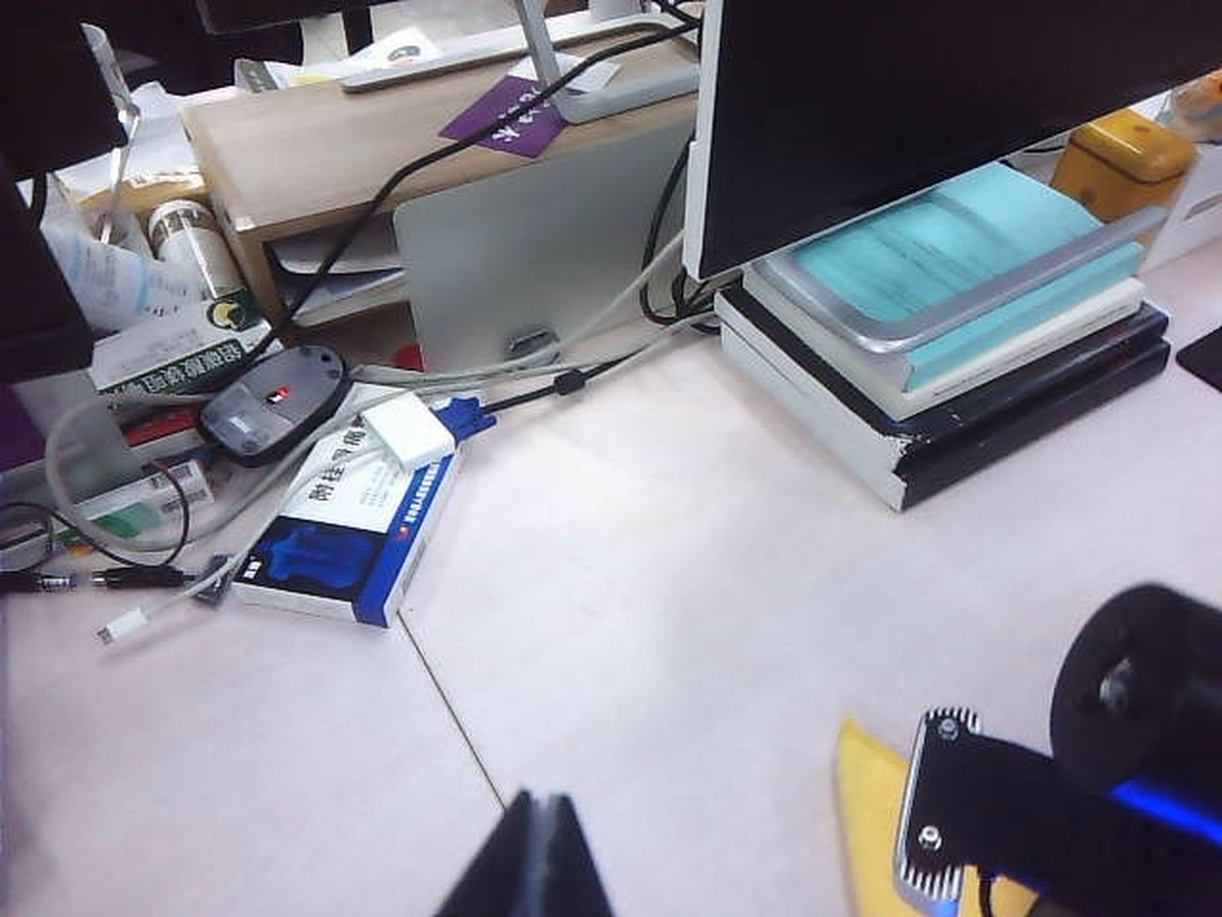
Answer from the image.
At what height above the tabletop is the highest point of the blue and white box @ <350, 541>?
Its top is 0.024 m up.

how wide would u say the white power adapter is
The white power adapter: about 0.040 m.

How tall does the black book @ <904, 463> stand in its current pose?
I'd say 0.050 m.

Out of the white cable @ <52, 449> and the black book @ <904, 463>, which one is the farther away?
The black book sits farther back.

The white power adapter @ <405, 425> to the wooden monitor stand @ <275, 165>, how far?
Somewhere around 0.230 m.

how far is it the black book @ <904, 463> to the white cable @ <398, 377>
The distance is about 0.370 m.

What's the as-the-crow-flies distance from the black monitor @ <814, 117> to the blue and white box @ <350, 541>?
That's roughly 0.369 m.

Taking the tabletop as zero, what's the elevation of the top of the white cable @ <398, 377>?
It reaches 0.028 m.

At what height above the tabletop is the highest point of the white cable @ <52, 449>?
It reaches 0.098 m.

